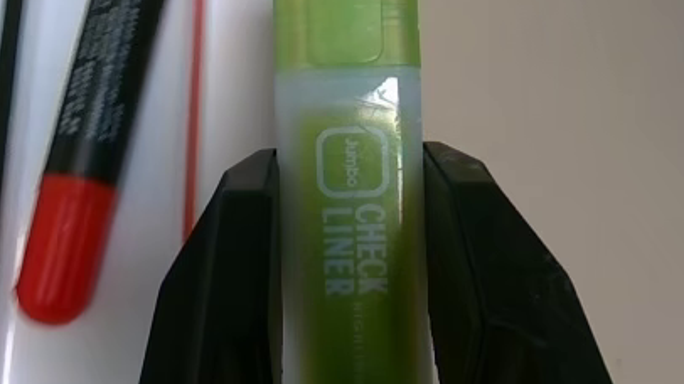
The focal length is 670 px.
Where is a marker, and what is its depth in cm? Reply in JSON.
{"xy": [106, 152], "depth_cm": 15.1}
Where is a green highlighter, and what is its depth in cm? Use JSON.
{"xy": [344, 27], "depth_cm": 11.1}
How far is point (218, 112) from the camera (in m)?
0.161
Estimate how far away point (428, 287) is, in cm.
10.9
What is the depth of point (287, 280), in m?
0.108
